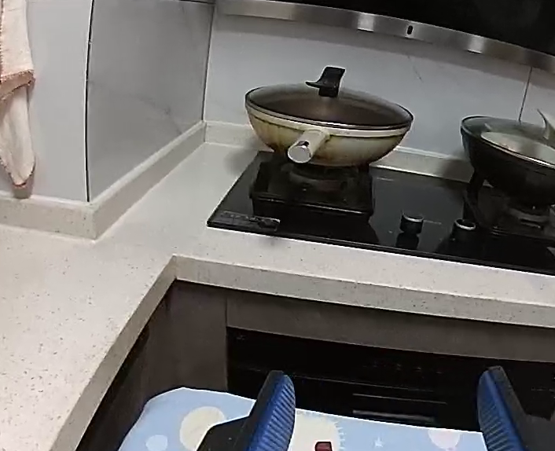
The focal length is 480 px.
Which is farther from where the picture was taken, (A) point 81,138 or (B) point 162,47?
(B) point 162,47

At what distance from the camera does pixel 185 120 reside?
1.095m

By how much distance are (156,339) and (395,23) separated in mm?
812

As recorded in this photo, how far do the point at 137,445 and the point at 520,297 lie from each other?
1.843 feet

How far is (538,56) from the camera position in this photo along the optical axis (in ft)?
3.129

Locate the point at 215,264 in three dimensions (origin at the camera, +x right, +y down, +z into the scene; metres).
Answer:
(-0.089, 0.054, 0.682)

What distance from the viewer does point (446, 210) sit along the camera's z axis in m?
0.934

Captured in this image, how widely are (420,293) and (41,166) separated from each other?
0.597 meters

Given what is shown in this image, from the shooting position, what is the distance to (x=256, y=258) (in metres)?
0.700

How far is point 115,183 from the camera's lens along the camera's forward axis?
773 millimetres

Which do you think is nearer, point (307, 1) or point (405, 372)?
point (405, 372)

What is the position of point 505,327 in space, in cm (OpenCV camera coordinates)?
(34.6, 15.6, 66.9)

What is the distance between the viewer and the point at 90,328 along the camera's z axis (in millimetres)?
518

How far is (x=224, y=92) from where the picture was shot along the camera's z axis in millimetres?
1190

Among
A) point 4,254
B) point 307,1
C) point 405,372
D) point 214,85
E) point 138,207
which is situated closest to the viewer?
point 4,254

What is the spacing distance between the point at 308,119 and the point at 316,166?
0.435 feet

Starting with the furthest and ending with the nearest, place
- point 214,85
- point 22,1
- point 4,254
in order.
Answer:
1. point 214,85
2. point 4,254
3. point 22,1

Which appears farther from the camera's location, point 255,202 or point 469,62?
point 469,62

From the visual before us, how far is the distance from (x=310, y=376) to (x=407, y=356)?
0.161 m

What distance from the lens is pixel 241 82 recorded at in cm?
117.2

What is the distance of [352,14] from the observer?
1.003 m

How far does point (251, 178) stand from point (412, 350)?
18.64 inches

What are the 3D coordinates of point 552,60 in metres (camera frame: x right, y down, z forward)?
(0.621, -0.401, 0.952)
